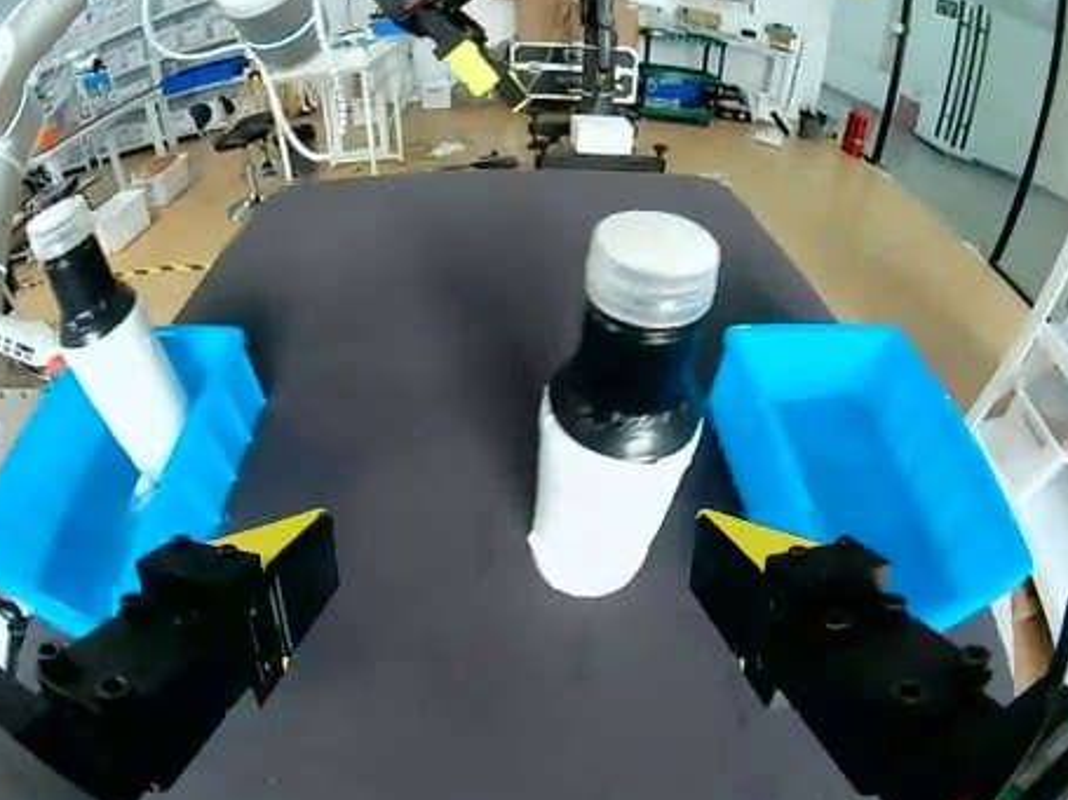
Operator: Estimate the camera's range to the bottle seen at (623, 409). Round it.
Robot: 16 cm
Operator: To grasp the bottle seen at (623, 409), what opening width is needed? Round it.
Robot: 6 cm
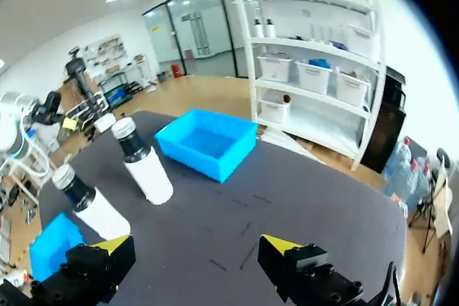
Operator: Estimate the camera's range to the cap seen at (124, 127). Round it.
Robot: 26 cm
